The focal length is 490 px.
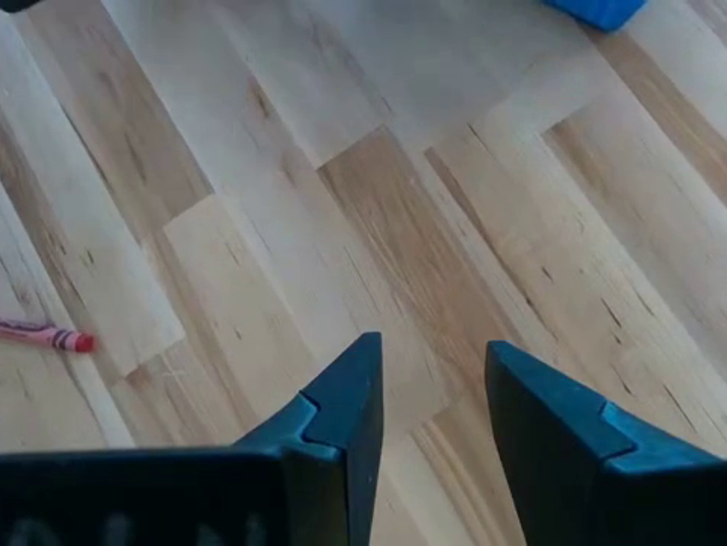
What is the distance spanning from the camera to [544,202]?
0.206m

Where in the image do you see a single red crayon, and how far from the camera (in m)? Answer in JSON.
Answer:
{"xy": [11, 329], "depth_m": 0.236}

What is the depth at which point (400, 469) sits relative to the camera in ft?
0.660

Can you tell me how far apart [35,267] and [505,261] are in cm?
21.8

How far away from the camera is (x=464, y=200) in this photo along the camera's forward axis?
0.212 m

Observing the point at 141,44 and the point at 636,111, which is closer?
the point at 636,111

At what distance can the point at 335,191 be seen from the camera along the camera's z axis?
0.730ft

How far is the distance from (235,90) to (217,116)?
0.015 metres

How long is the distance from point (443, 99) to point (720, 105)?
0.119 m

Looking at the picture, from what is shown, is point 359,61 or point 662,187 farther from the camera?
point 359,61

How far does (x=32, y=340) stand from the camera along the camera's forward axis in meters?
0.234

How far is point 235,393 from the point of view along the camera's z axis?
0.218 meters

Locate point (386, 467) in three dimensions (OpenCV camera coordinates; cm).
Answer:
(1.0, 8.0, 20.2)

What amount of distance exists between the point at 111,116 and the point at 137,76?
23 mm

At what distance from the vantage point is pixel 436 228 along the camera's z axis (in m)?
0.212

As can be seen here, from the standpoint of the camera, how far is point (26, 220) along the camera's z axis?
0.247m

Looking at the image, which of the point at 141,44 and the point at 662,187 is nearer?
the point at 662,187

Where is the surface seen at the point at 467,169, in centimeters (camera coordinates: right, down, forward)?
(4.6, -4.6, 21.3)
